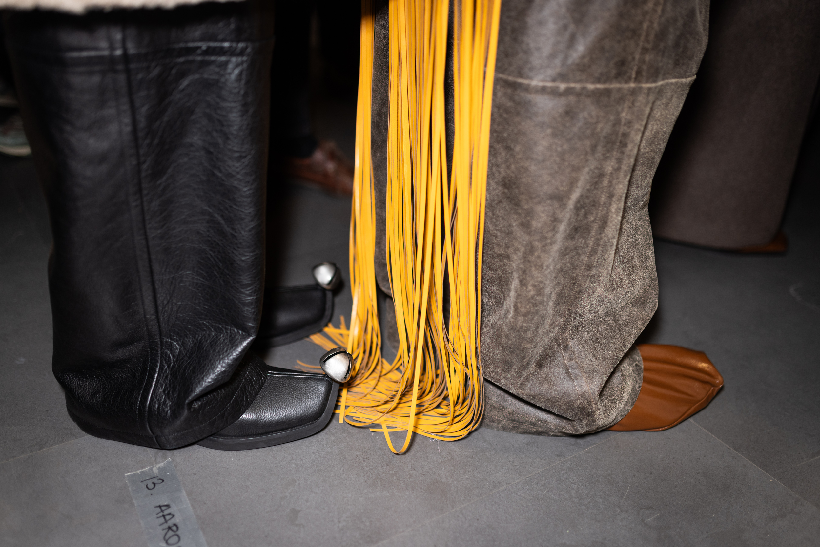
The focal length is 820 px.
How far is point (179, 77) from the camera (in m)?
0.538
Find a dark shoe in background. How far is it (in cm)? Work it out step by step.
Position in the image: (297, 309)
Edges: (253, 347), (340, 273)
Apparent size = sqrt((340 - 253)**2 + (347 - 273)**2) = 114 px
True size ~ 11.1 cm
Depth = focal length * true size / apparent size = 820 * 11.1 / 114 = 79.8 cm
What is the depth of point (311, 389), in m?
0.674
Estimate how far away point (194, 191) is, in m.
0.573
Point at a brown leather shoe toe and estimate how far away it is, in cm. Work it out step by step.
Position in the image: (325, 169)
Edges: (285, 158), (353, 178)
Apparent size = sqrt((353 - 285)**2 + (178 - 158)**2) = 71 px
True size ~ 9.5 cm
Depth = focal length * true size / apparent size = 820 * 9.5 / 71 = 109.7 cm
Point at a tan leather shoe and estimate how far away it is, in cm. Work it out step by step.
Position in the image: (671, 388)
Edges: (613, 431), (705, 354)
Apparent size = sqrt((705 - 613)**2 + (431 - 354)**2) = 120 px
True size ~ 10.5 cm
Depth = focal length * true size / apparent size = 820 * 10.5 / 120 = 71.8 cm
